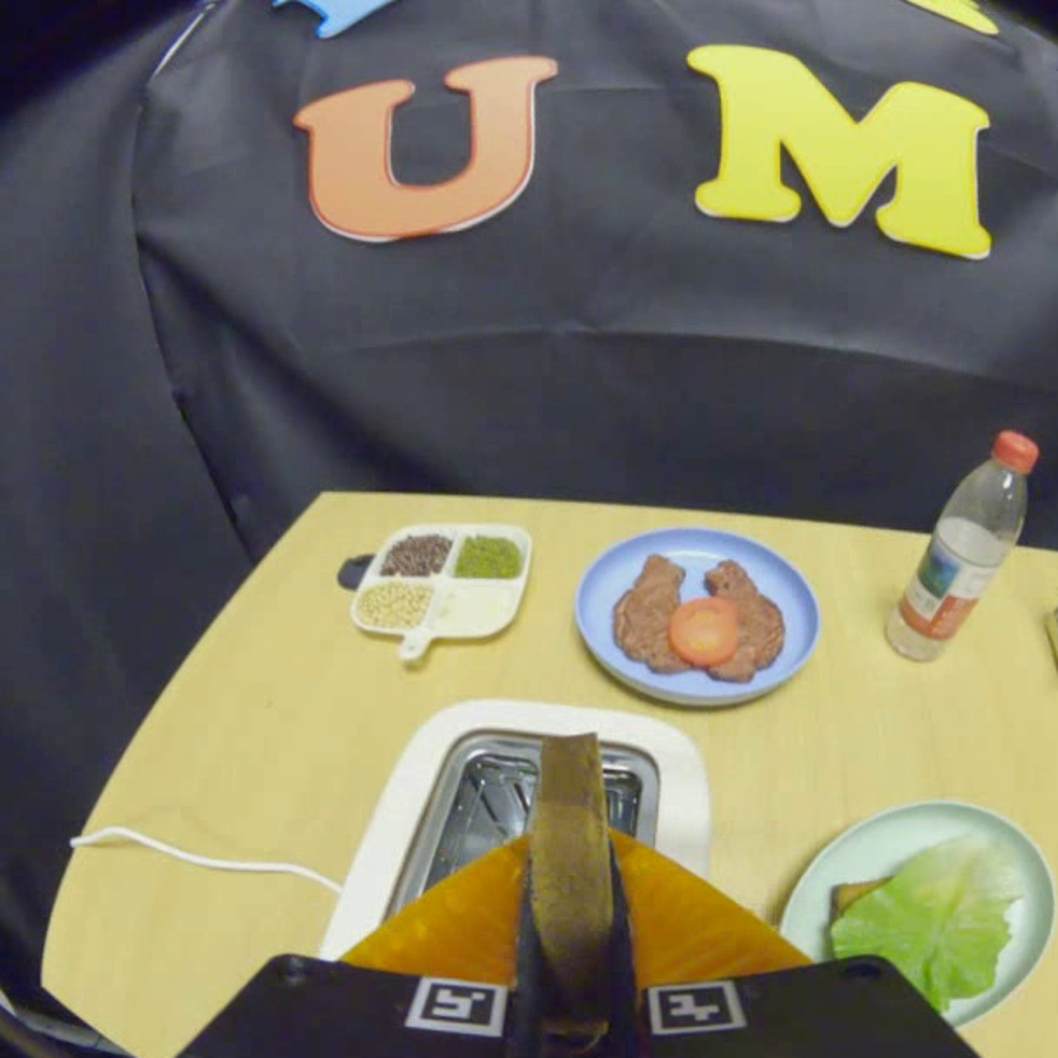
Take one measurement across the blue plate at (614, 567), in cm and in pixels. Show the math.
Actual span ≈ 20.9 cm
Edge pixels: (577, 617), (820, 617)
Span in pixels = 820 - 577 = 243 px
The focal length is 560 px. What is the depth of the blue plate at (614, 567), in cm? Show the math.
Distance from the camera = focal length × actual span / span in pixels = 560 × 20.9 / 243 = 48.2 cm
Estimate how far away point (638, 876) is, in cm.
11.2
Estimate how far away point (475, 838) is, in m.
0.214
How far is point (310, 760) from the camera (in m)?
0.369
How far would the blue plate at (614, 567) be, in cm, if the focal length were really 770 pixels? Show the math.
Distance from the camera = focal length × actual span / span in pixels = 770 × 20.9 / 243 = 66.2 cm
